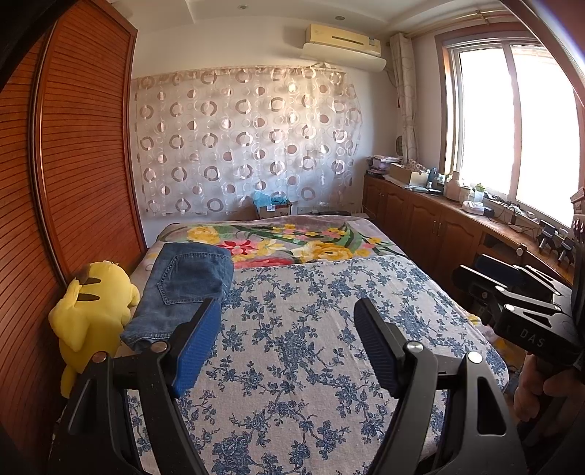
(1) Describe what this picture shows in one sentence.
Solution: A bright room with a bed covered in floral fabric, a folded denim item and a yellow plush-like object on the left, and a cluttered wooden counter by a window, with black gripper parts in the foreground.
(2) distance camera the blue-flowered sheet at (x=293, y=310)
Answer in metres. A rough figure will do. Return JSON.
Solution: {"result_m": 0.4}
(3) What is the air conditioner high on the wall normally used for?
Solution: It is used to cool the air in a room.
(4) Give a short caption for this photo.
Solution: Bedroom seen past black grippers
